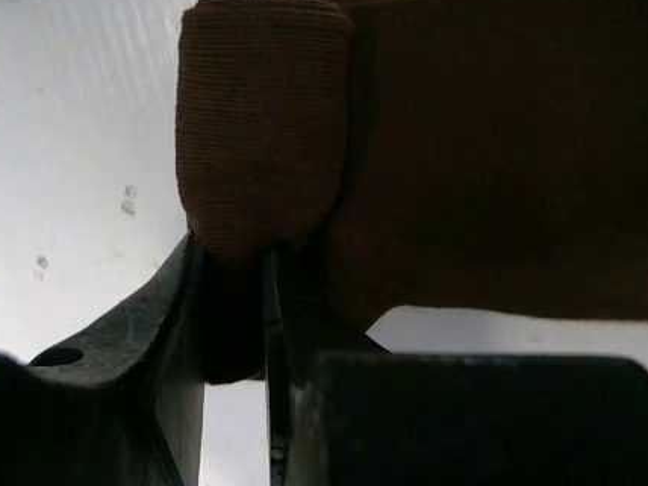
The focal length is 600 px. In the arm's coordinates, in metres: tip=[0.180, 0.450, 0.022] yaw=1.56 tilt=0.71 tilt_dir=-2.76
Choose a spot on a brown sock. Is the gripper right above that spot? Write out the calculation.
Brown sock: at (535, 158)
Where the gripper would land: (256, 227)
Error right in the picture ~ 0.067 m
Error up in the picture ~ 0.025 m
Picture right, in the arm's axes = (cos(yaw), sin(yaw)) = (cos(1.56), sin(1.56)) = (0.011, 1.000)
Picture up, in the arm's axes = (-sin(yaw), cos(yaw)) = (-1.000, 0.011)
Move = error right * picture right + error up * picture up = 0.067 * (0.011, 1.000) + 0.025 * (-1.000, 0.011) = (-0.024, 0.067) m
New position = tip + move = (0.180, 0.450) + (-0.024, 0.067) = (0.156, 0.517) m
Length of the move = sqrt((-0.024)**2 + 0.067**2) = 0.071 m
Lined up (within 0.02 m)? 0.071 >= 0.02, so no
